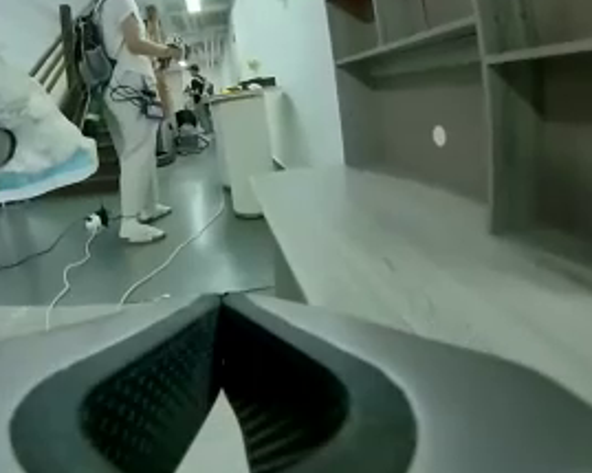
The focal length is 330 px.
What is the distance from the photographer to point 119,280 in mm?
1382

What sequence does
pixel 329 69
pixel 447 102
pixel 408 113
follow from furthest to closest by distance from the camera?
pixel 329 69 → pixel 408 113 → pixel 447 102

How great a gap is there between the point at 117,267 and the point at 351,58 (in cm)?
136.7

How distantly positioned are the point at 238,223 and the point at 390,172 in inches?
46.28

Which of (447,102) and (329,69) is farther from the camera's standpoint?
(329,69)

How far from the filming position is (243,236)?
5.940 ft

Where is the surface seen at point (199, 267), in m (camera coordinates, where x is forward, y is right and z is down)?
(1.513, -0.430, 0.152)

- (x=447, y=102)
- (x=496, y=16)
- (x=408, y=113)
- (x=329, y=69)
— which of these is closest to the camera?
(x=496, y=16)

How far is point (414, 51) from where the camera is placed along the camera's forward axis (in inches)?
29.72

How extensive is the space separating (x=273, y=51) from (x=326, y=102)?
0.960 meters

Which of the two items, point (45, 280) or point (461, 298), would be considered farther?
point (45, 280)

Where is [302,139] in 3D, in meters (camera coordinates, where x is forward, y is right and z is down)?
(1.992, 0.052, -0.579)

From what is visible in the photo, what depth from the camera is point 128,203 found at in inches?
72.02

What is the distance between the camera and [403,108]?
0.909m

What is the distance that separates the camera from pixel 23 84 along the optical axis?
0.142 metres

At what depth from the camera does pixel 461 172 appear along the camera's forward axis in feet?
2.509

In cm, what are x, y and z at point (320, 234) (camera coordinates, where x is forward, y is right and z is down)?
(64.6, 4.5, -0.4)

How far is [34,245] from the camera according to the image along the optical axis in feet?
5.631

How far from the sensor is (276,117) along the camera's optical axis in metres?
2.363

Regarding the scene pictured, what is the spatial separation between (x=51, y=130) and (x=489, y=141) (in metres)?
0.571

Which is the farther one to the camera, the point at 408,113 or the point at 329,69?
the point at 329,69

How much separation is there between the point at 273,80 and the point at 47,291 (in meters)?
1.936

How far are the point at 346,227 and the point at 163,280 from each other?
1001mm
